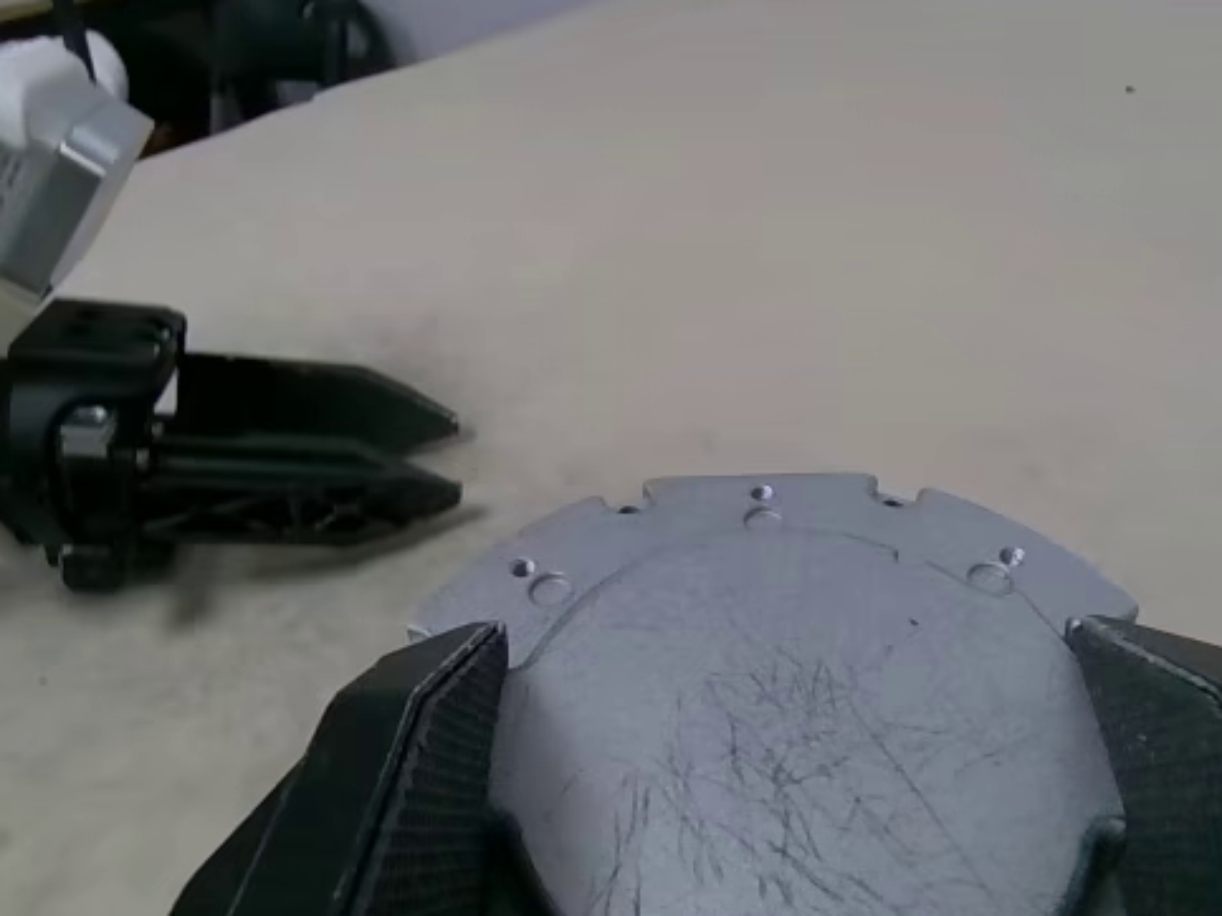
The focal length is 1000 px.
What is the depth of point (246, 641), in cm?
23.1
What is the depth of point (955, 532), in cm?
11.9
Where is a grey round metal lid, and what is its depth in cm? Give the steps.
Pixel: (808, 783)
Edges: (494, 761), (1104, 761)
Size in the image = 1104 − 494 = 610 px
Physical size ≈ 5.8 cm
Distance = focal length × physical size ÷ size in the image = 1000 × 5.8 ÷ 610 = 9.5 cm
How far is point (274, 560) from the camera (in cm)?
25.4
